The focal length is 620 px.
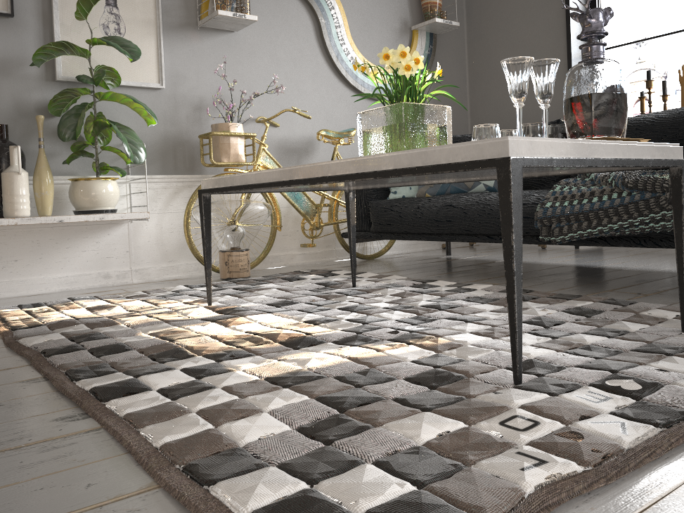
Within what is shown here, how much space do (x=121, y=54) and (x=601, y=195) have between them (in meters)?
2.56

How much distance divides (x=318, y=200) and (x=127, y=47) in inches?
63.1

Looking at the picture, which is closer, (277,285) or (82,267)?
(277,285)

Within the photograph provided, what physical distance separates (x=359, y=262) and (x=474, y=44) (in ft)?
7.14

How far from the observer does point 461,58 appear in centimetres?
498

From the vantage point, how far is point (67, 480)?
94 cm

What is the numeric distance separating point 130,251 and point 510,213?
2.71 m

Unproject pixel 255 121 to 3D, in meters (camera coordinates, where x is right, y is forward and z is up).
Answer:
(-0.53, 3.80, 0.83)

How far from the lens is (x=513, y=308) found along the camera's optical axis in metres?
1.22

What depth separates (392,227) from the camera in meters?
3.35

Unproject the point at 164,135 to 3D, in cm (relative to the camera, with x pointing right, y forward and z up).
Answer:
(-102, 354, 70)

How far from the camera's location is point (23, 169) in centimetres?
298

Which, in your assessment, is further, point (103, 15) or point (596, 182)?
point (103, 15)

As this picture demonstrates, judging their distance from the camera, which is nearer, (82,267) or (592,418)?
(592,418)

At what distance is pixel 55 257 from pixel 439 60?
3.17 m

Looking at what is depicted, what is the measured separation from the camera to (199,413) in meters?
1.14

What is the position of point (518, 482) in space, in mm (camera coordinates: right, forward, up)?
(225, 813, -287)

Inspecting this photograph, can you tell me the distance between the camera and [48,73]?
10.4 feet

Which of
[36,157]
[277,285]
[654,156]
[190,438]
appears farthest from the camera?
[36,157]

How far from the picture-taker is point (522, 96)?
5.03ft

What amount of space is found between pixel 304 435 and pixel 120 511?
30cm

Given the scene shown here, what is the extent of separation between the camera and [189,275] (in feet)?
12.0

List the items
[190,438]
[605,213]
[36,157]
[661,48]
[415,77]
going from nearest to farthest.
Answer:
[190,438], [415,77], [605,213], [36,157], [661,48]
